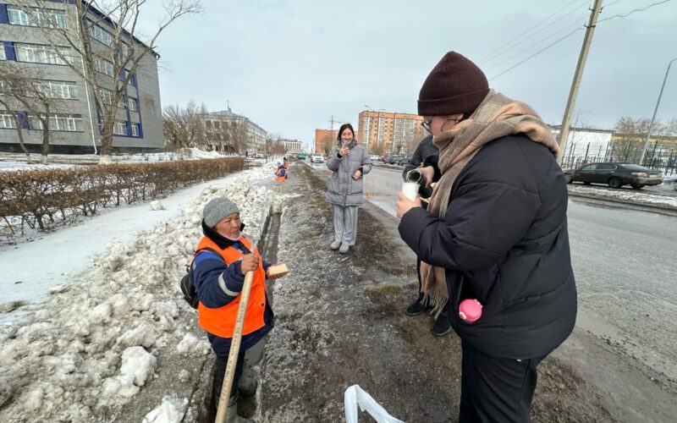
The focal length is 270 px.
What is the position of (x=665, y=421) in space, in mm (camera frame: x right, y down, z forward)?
(2197, 1413, 1825)

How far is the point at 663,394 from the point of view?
2.04 metres

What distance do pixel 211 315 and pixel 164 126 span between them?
56358 millimetres

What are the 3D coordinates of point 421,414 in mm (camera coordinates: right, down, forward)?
(573, 1408, 1888)

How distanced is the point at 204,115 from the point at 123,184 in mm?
52993

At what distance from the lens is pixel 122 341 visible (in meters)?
2.16

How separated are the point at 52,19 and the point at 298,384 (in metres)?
22.6

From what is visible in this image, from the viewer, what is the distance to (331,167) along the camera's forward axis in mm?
4441

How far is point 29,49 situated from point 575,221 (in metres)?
48.8

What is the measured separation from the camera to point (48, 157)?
24188 mm

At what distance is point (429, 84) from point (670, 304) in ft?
14.5

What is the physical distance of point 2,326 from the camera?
6.95 ft

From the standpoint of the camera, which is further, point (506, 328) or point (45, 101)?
point (45, 101)

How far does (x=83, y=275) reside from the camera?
308 centimetres

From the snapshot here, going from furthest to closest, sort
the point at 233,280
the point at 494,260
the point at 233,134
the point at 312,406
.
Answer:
the point at 233,134 > the point at 312,406 > the point at 233,280 > the point at 494,260

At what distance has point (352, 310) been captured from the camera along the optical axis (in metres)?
3.06

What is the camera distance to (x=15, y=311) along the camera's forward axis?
239 centimetres

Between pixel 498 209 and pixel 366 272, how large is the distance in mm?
3152

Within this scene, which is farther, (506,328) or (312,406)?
(312,406)

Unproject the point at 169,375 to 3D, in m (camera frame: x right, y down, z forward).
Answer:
(-1.25, 1.22, 2.02)

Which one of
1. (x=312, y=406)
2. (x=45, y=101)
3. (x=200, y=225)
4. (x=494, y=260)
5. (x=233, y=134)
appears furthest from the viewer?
(x=233, y=134)

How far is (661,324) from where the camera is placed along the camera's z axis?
288 cm

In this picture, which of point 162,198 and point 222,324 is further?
point 162,198
